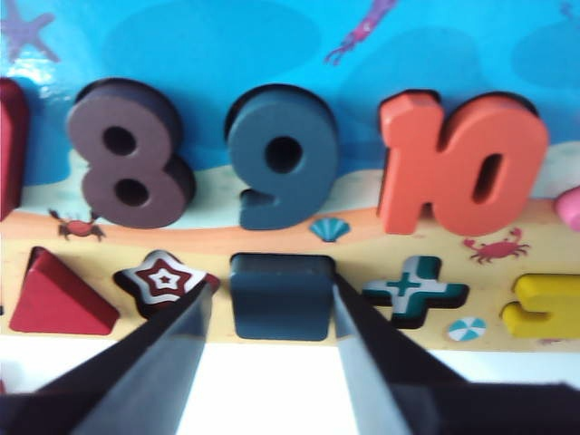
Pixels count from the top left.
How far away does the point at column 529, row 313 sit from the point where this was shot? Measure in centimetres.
approximately 13.8 centimetres

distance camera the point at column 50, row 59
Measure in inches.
approximately 3.7 inches

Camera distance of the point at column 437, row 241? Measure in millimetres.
approximately 125 millimetres

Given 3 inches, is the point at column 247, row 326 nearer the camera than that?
no

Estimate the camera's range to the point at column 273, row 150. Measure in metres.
approximately 0.107 metres

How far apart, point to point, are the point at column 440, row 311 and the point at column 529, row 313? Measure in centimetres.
approximately 2.8 centimetres

